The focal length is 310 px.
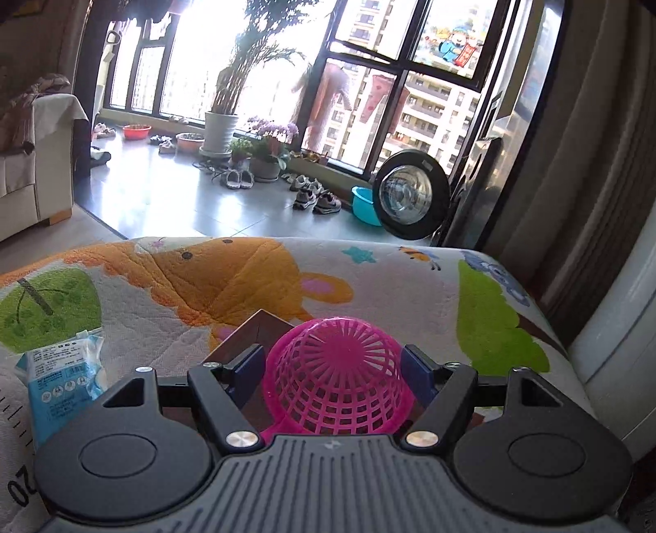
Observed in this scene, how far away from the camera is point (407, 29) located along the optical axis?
1.715 metres

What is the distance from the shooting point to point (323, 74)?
2170 mm

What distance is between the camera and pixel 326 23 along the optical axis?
1.892 metres

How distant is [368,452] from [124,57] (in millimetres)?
4611

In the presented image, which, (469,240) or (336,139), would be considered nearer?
(469,240)

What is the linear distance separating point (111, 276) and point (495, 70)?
2323 millimetres

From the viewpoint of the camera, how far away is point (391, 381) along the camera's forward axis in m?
0.122

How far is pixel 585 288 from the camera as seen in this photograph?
0.474m

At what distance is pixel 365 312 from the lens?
347 mm

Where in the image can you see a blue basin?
[365,204]

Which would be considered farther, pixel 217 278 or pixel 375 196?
pixel 375 196

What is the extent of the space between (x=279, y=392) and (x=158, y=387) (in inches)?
2.25

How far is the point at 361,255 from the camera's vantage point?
421 millimetres

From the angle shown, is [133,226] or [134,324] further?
[133,226]

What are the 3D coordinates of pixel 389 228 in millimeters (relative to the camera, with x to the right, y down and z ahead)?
(317, -283, 1694)

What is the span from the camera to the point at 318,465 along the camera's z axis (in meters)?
0.050

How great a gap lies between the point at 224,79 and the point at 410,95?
1547 mm

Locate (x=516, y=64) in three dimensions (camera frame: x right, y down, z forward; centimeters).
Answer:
(90.9, -106.1, 102.9)

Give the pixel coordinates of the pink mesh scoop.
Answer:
(338, 377)
